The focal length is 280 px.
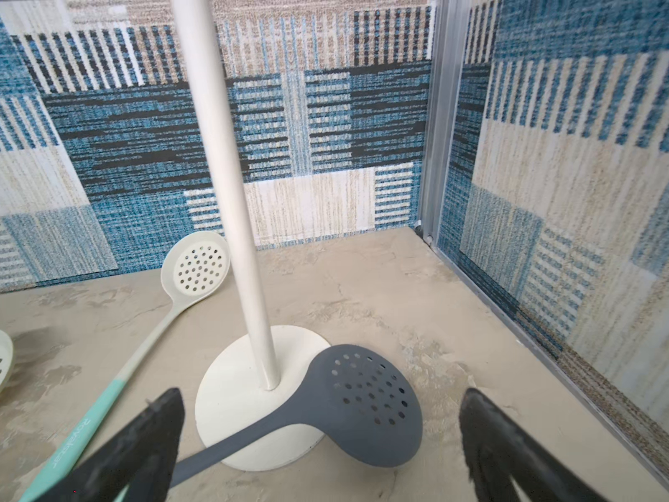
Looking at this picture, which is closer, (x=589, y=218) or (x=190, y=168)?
(x=589, y=218)

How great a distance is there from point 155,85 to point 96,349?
1.085ft

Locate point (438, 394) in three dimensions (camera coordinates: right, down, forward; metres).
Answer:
(0.095, 0.123, 0.264)

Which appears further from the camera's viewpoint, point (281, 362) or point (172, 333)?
point (172, 333)

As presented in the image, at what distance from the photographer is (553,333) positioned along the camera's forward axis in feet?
1.101

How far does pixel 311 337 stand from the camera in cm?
32.0

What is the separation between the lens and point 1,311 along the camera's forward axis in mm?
383

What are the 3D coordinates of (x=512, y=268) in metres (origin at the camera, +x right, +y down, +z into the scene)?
(0.233, 0.022, 0.381)

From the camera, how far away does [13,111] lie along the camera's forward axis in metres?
0.358

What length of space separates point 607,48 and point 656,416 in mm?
287

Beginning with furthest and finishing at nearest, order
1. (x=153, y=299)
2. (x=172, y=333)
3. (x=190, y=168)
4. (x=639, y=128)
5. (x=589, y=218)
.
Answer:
(x=190, y=168) > (x=153, y=299) > (x=172, y=333) > (x=589, y=218) > (x=639, y=128)

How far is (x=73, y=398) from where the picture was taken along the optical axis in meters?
0.273

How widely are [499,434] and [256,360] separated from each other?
0.215 metres

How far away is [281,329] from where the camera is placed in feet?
1.094

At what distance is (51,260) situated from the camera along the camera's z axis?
0.452 m

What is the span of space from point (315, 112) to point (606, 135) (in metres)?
0.340

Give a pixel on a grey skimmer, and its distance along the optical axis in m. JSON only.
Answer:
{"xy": [364, 404], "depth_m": 0.218}

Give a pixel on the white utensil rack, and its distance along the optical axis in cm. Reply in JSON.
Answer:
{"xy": [230, 426], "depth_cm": 24.5}

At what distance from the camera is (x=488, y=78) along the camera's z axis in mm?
368
